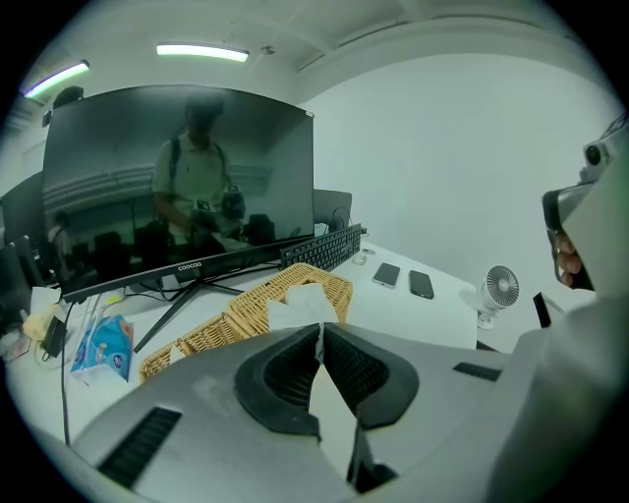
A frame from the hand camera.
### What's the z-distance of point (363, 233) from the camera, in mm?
I'd estimate 804 millimeters.

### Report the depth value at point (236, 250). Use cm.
I'd say 29 centimeters.

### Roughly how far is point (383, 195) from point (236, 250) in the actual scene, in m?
Around 0.69 meters.

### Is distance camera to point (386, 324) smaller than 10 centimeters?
No

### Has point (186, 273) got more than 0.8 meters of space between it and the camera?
No

